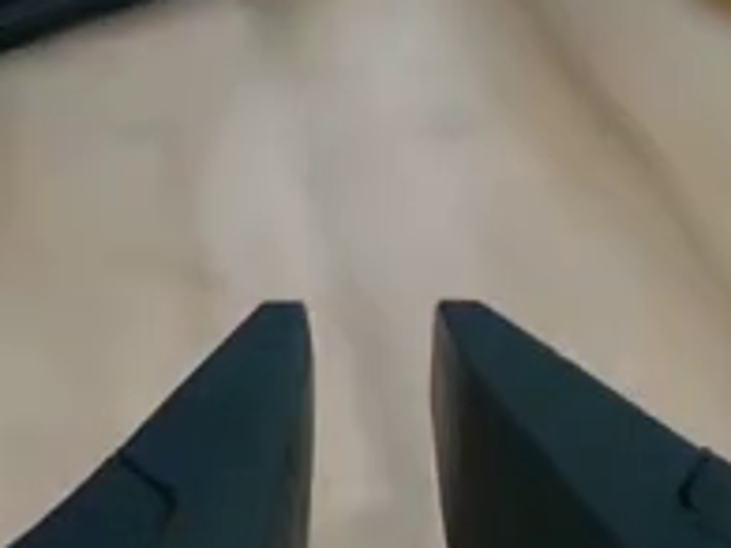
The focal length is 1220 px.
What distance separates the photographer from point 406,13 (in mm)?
628

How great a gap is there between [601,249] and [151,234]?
20.1 centimetres

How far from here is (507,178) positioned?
1.673 ft

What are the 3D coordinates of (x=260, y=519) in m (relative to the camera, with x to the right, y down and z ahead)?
(-0.006, 0.013, 0.069)

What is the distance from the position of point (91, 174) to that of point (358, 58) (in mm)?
145

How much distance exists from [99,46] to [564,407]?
25.55 inches

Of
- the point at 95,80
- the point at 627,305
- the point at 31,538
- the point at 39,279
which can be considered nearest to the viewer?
the point at 31,538

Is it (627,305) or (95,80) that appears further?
(95,80)

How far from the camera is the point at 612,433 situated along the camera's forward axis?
0.271ft

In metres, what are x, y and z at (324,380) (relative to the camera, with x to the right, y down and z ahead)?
(-0.016, 0.038, 0.452)

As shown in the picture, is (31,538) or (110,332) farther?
(110,332)

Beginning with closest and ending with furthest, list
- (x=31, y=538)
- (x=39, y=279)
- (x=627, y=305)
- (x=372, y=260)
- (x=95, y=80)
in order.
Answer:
(x=31, y=538)
(x=627, y=305)
(x=372, y=260)
(x=39, y=279)
(x=95, y=80)

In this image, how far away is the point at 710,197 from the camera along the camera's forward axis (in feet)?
1.550

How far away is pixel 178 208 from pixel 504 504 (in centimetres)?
48.1

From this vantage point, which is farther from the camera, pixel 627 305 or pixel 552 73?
pixel 552 73

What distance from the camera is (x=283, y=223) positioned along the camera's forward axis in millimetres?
527

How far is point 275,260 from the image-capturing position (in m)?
0.508

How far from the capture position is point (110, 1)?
718 mm

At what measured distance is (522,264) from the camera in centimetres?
47.2

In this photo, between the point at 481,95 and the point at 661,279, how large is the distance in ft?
0.482

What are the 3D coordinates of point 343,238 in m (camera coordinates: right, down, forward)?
(-0.010, -0.016, 0.510)

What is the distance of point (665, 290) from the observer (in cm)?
44.2

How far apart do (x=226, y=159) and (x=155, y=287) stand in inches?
3.39
